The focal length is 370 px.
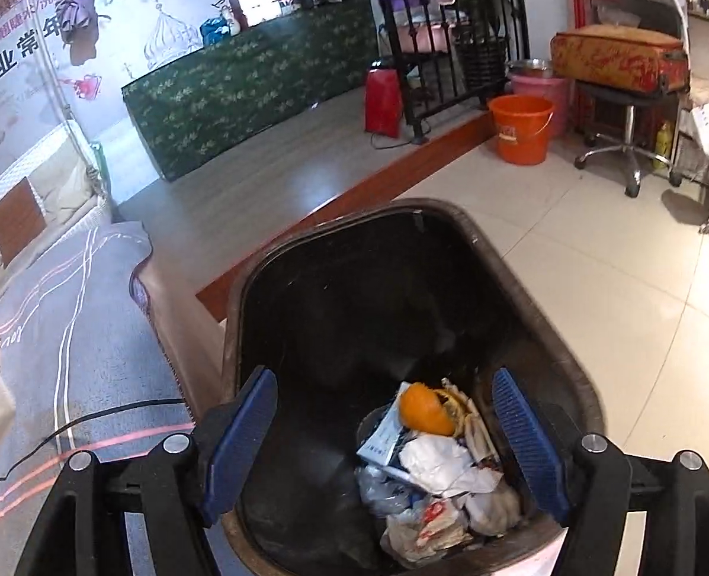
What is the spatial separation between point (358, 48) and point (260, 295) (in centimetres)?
273.5

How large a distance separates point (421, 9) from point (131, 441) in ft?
5.300

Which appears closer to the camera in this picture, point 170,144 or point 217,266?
point 217,266

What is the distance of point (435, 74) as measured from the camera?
4.827ft

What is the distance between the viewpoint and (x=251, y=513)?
0.181 m

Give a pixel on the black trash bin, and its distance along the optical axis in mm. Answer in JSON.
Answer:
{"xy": [534, 322], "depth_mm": 195}

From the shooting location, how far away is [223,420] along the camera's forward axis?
9.0 cm

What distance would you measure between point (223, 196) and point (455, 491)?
1652 mm

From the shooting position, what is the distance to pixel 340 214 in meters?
1.362

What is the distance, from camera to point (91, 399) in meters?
0.191

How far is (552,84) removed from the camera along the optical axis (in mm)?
1344

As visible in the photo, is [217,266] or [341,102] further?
[341,102]

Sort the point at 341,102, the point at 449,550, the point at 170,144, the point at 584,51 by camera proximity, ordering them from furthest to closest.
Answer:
the point at 341,102 > the point at 170,144 > the point at 584,51 > the point at 449,550

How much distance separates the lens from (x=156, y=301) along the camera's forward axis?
0.293 m

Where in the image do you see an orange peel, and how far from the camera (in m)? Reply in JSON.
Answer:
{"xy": [424, 408], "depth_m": 0.378}

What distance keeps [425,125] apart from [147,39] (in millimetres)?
2095

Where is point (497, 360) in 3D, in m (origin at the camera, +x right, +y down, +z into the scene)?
(0.114, 0.059, 0.273)

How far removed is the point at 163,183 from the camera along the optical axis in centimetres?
220.9

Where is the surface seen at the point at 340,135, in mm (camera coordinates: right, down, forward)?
(-86, -802, 1804)
